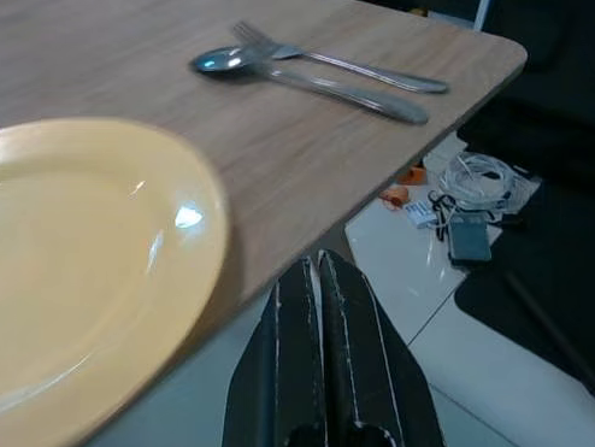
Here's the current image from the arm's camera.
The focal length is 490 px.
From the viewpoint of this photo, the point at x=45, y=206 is 25.8cm away.
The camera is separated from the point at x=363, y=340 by 7.7cm.
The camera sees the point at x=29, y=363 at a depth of 19.2cm.
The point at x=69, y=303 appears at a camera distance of 21.4cm.
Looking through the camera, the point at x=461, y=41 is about 38.3cm away.
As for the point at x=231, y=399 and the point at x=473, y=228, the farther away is the point at x=473, y=228.
